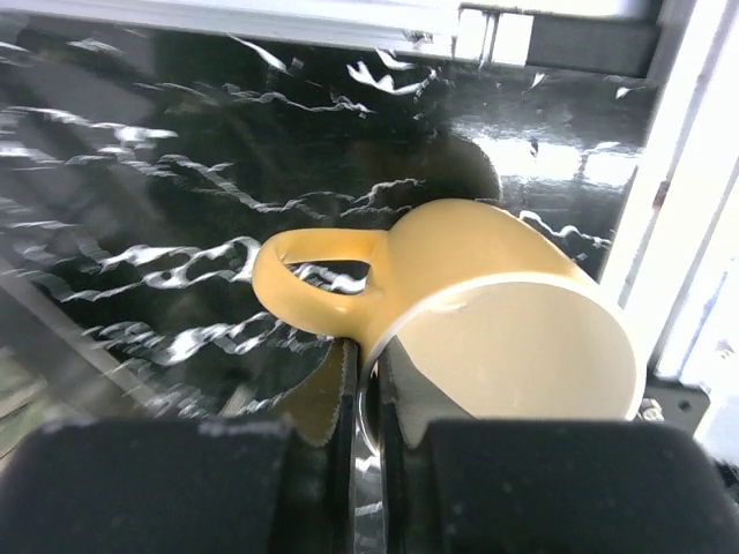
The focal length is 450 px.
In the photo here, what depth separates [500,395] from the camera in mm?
174

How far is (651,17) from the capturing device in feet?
0.65

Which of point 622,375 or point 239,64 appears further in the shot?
point 239,64

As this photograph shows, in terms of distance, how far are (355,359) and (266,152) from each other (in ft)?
0.49

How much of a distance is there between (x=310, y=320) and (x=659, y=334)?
220 millimetres

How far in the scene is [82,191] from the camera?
24.6cm

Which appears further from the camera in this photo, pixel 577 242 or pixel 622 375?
pixel 577 242

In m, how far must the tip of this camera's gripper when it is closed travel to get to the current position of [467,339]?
0.06

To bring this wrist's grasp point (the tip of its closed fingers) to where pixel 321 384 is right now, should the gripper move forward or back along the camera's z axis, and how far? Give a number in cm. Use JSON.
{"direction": "back", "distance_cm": 5.3}

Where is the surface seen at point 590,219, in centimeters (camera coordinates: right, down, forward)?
(11.0, -3.2, 23.0)

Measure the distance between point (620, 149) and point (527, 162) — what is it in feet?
0.14

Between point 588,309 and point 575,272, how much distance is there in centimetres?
2.4

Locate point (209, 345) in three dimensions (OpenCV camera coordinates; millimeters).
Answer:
(-102, 40, 281)

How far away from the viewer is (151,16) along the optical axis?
0.21m

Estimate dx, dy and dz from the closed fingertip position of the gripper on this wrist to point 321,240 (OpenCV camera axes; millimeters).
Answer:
(-17, -34, 10)

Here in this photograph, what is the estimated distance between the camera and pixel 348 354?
118 mm

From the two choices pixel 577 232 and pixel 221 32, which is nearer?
pixel 221 32

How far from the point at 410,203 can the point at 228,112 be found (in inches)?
4.00

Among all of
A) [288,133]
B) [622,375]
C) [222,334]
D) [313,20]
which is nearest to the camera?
[622,375]

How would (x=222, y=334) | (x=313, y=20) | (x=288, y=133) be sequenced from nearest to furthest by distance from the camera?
1. (x=313, y=20)
2. (x=288, y=133)
3. (x=222, y=334)

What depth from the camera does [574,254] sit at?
0.24 metres

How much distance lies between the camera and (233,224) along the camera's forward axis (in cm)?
24.7

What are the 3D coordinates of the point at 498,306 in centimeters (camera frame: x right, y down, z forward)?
(5.4, 1.1, 19.5)

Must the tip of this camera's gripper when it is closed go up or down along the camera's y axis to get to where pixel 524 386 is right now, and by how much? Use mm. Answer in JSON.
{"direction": "down", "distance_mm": 20}

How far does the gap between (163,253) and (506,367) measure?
0.643 feet

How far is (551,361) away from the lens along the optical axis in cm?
16.5

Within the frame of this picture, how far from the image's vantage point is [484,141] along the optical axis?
21.8 centimetres
